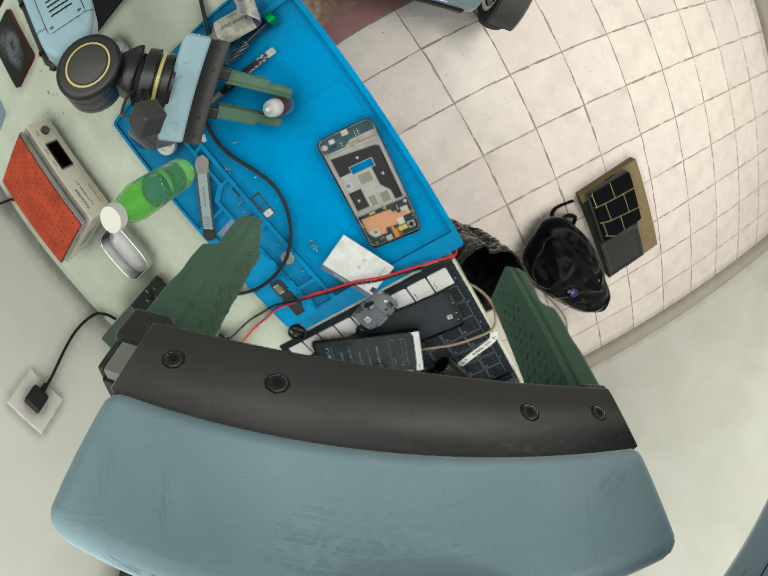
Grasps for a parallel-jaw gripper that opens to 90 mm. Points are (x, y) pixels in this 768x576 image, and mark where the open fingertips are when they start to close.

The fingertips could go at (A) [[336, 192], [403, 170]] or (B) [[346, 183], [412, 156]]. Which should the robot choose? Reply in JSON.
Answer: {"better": "A", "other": "slips"}

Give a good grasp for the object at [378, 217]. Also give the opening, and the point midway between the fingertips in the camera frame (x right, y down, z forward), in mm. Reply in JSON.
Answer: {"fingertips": [[338, 196], [402, 167]], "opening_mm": 90, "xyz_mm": [-18, -134, 422]}

